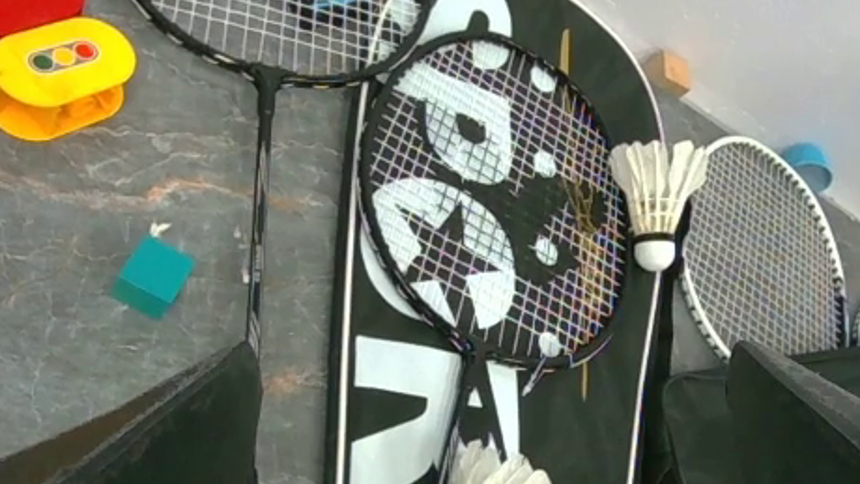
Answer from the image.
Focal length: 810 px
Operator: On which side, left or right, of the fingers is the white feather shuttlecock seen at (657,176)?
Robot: right
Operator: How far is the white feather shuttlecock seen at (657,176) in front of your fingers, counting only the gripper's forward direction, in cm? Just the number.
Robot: 30.2
